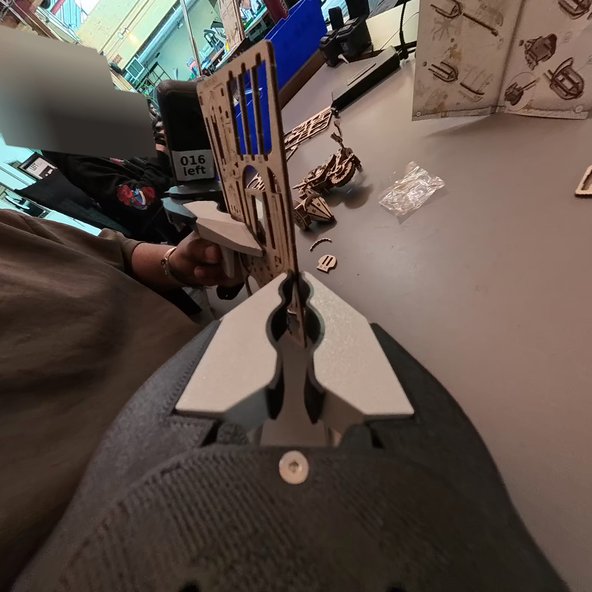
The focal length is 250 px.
For this image, determine the depth of the folded instruction sheet near [499, 57]. I need it in centimeters. ~24.1 centimeters
So how far is the folded instruction sheet near [499, 57] from the spot at pixel [569, 209] in centimeters? ~17.8 centimeters
The plastic bag near [410, 192] — depth in centimeters? ~28.1 centimeters
